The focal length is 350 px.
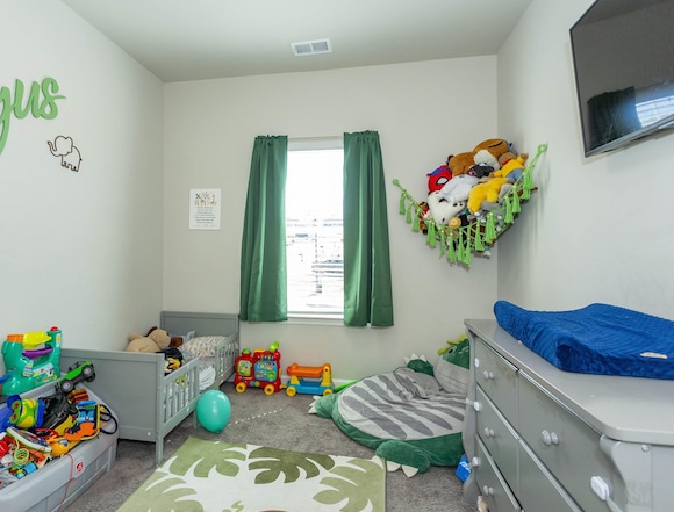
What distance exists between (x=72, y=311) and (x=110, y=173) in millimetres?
1013

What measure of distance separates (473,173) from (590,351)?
173cm

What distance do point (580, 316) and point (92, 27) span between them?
3267 millimetres

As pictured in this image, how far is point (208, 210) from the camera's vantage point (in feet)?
10.3

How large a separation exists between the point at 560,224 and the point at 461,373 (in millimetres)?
1179

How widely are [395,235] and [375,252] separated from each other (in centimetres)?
25

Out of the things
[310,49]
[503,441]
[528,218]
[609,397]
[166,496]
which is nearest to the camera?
[609,397]

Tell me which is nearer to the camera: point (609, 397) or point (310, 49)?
point (609, 397)

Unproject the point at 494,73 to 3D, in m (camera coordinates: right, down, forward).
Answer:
(1.25, -1.44, 2.73)

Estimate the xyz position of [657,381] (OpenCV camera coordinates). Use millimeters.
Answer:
(724, 284, 767)

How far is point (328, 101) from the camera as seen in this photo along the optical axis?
294 cm

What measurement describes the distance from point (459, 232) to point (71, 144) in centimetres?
256

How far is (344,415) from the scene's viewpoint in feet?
7.33

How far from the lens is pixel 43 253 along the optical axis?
2037mm

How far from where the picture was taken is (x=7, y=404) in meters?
1.67

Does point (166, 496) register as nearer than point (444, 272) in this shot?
Yes

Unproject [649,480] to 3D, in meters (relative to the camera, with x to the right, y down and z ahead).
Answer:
(0.53, 0.38, 0.58)

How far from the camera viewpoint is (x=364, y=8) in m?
2.17

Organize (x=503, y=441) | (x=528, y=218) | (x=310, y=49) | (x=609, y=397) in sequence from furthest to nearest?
(x=310, y=49)
(x=528, y=218)
(x=503, y=441)
(x=609, y=397)

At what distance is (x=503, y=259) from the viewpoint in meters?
2.60

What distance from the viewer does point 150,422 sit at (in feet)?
6.26

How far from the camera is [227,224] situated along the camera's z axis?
311 cm

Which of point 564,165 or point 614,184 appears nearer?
point 614,184
